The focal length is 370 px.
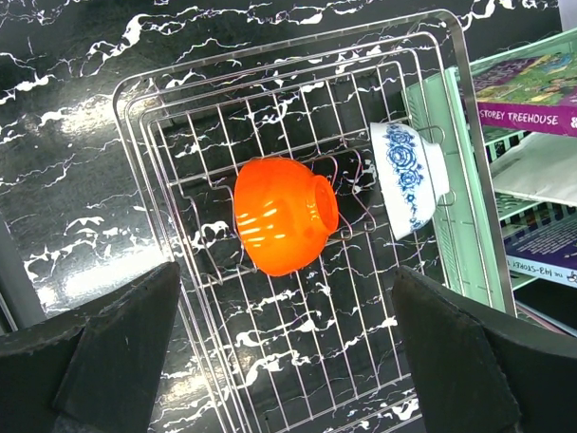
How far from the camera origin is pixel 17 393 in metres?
0.061

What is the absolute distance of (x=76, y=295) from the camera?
0.376 m

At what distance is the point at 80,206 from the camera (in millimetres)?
371

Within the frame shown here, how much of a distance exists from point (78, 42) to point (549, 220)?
1.875 ft

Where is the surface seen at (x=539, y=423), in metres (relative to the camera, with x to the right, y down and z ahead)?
(0.044, 0.036, 0.063)

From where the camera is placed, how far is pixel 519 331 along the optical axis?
81 mm

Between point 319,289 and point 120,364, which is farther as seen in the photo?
point 319,289

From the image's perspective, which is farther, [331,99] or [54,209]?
[331,99]

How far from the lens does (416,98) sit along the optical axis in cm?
42.0

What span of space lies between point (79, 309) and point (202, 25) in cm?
36.6

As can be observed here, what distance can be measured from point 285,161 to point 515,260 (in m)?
0.276

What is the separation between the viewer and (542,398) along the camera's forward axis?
61mm

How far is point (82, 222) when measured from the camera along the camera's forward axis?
372 mm

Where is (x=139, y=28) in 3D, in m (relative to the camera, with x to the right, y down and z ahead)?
(-0.149, -0.187, 0.372)

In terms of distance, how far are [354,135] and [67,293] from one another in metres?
0.354

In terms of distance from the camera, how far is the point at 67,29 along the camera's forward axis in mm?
357

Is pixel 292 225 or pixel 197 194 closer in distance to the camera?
pixel 292 225

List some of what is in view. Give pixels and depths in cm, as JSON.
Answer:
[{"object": "orange-red bowl", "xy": [282, 226], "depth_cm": 30.3}, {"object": "rack", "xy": [217, 117], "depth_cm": 39.7}, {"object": "white-blue bowl", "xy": [407, 174], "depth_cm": 31.3}]
